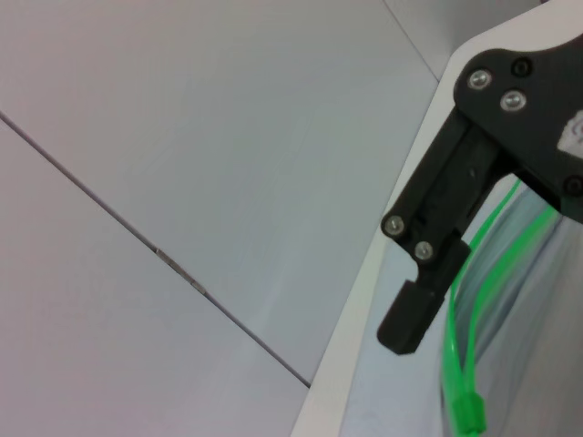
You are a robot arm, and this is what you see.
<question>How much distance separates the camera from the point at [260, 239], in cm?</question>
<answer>It's roughly 42.8 centimetres from the lens.</answer>
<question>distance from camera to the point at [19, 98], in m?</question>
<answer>Maybe 0.325 metres.</answer>
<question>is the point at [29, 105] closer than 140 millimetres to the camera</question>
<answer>no</answer>
